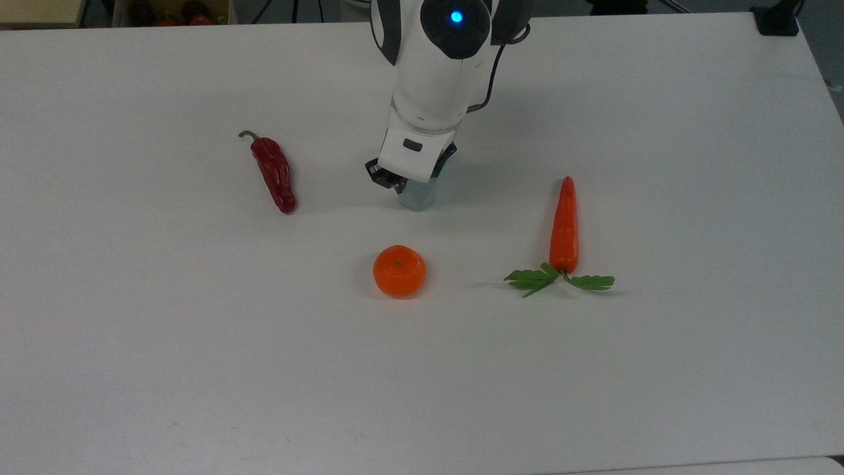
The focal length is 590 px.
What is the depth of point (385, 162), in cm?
66.2
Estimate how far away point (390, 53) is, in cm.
62.9
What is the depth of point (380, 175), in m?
0.778
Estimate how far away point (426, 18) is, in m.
0.547
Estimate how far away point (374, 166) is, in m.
0.779
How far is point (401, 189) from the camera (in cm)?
85.3
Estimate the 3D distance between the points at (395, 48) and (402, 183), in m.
0.246
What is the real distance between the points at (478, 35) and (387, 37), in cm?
10.7
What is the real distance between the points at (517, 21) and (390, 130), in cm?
18.3
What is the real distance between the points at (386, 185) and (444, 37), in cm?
30.0
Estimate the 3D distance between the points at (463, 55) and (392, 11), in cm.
10.2
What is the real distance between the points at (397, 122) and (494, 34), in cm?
14.5
